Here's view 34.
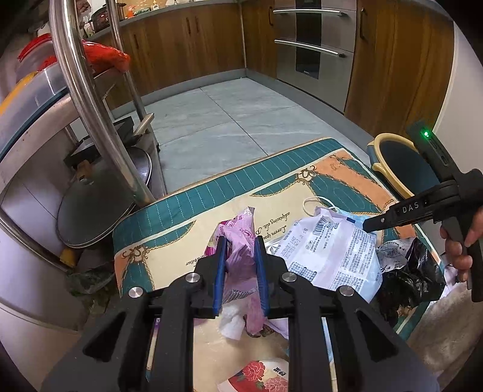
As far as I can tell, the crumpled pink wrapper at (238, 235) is 12.2 centimeters from the camera.
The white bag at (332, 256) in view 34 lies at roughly 17.4 centimeters from the camera.
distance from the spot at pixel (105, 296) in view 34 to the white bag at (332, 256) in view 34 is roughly 50.8 centimeters
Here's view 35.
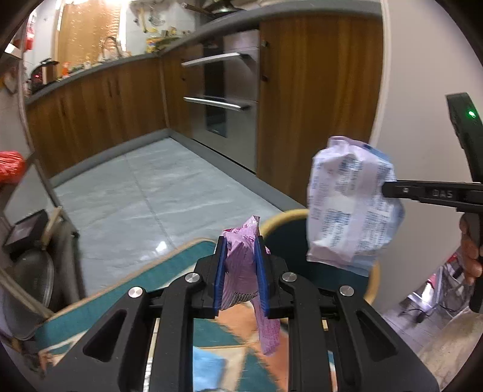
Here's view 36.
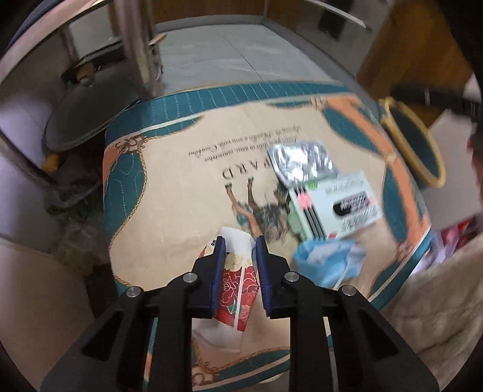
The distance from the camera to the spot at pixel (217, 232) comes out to 18.9 centimeters.
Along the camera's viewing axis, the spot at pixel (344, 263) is 15.4 centimeters out.
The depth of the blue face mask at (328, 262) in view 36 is 14.7 centimeters.
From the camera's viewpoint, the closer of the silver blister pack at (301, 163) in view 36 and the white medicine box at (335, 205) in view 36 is the white medicine box.
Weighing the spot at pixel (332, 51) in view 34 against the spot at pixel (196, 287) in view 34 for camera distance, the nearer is the spot at pixel (196, 287) in view 34.
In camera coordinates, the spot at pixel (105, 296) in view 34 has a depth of 33.5 centimeters.
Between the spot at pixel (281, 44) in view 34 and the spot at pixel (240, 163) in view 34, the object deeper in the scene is the spot at pixel (281, 44) in view 34.
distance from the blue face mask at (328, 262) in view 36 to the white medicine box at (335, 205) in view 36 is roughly 7.4 centimeters
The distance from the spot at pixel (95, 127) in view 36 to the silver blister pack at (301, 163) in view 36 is 34.2 centimeters.
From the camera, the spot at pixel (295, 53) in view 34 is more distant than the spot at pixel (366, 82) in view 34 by 27.4 centimeters.
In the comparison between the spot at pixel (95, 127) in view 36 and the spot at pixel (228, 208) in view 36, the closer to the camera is the spot at pixel (228, 208) in view 36.
